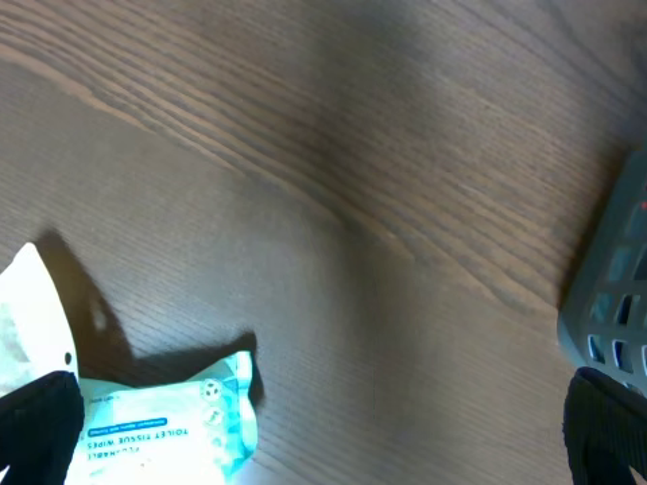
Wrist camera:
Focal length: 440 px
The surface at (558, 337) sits 357mm from the camera.
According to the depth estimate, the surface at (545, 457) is 349mm from the camera.
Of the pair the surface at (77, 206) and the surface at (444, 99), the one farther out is the surface at (444, 99).
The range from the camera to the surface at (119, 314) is 294mm.
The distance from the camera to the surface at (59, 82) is 297mm.
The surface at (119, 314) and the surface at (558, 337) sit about 333mm from each other.
